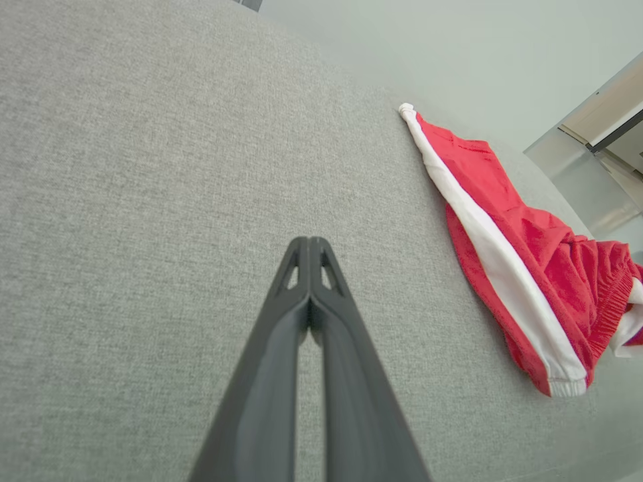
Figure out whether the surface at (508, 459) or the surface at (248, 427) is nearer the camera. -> surface at (248, 427)
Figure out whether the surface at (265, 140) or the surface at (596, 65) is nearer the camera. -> surface at (265, 140)
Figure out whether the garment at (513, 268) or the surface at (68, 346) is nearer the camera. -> surface at (68, 346)
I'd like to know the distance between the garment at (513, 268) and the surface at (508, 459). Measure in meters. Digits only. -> 0.126
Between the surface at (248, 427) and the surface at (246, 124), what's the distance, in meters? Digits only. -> 0.206
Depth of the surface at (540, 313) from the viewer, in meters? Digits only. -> 0.236
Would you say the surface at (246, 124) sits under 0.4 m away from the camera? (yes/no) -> Yes
